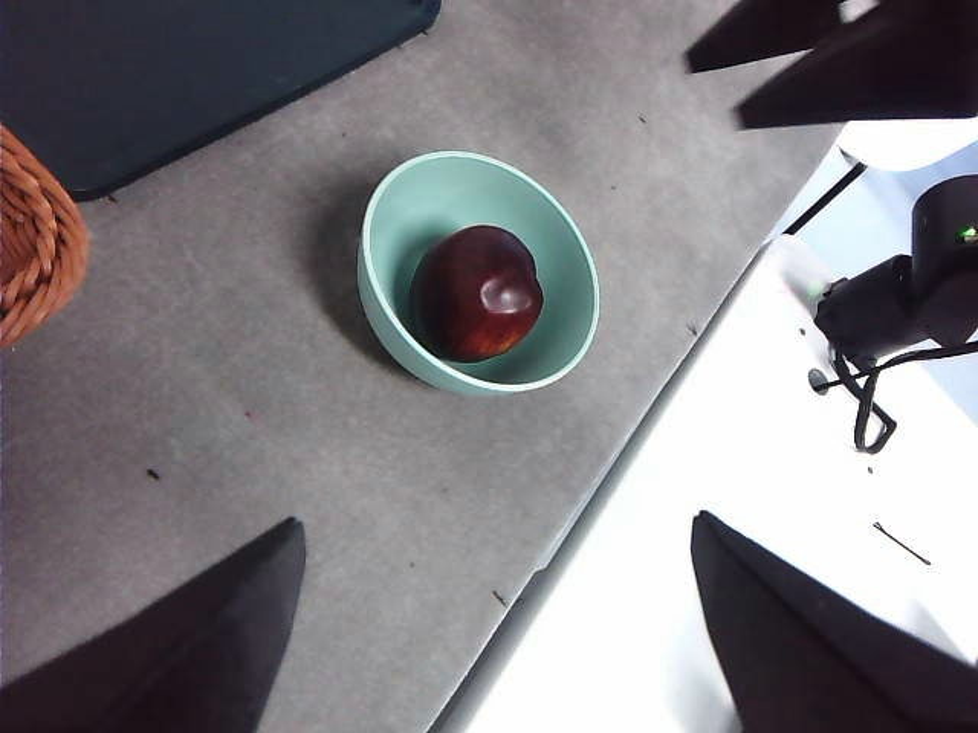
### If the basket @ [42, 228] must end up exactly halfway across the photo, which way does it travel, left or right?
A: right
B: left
A

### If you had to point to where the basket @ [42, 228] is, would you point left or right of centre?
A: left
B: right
A

